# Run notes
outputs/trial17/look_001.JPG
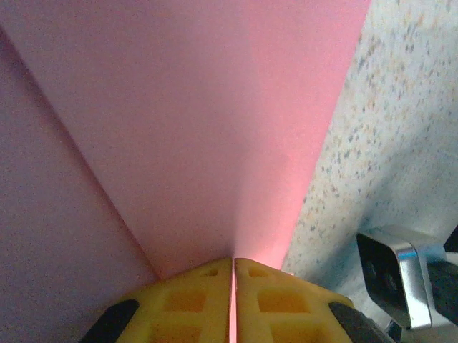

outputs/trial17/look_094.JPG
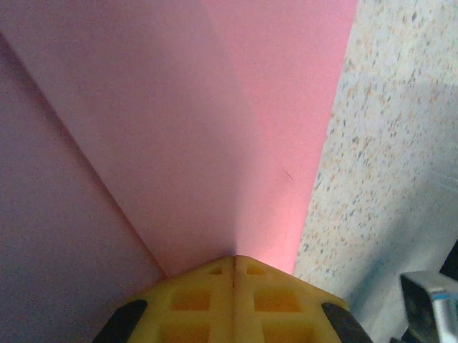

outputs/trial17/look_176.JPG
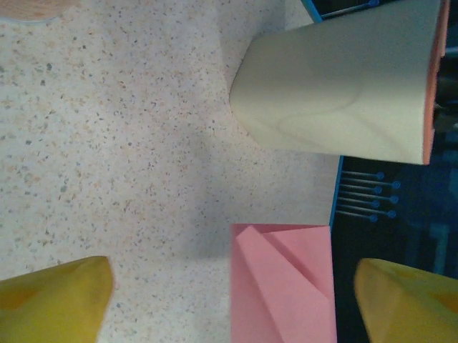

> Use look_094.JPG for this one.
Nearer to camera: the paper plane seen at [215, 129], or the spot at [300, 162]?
paper plane seen at [215, 129]
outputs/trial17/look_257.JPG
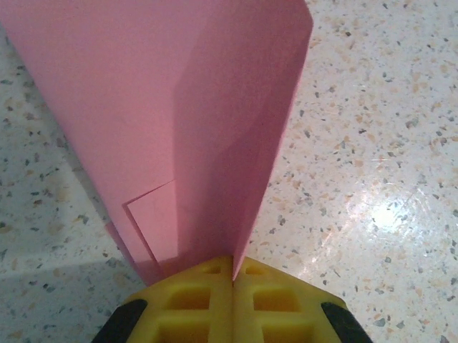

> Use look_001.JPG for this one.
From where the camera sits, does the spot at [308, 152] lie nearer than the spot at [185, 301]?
No
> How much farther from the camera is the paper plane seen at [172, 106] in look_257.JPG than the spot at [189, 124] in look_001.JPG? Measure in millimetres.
31
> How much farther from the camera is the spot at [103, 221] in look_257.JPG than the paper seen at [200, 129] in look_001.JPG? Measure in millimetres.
32
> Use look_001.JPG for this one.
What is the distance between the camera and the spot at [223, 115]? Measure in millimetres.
65
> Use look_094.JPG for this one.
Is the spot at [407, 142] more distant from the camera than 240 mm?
No
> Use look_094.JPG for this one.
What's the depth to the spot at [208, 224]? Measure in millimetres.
78
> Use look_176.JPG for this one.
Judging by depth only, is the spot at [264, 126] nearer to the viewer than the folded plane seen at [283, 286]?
No
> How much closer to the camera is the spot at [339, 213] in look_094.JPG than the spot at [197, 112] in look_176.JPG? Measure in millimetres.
164
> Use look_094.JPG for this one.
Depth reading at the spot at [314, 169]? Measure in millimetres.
102
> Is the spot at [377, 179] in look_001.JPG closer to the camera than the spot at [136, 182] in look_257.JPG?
No
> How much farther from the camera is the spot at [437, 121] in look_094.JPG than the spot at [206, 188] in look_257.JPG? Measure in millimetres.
85
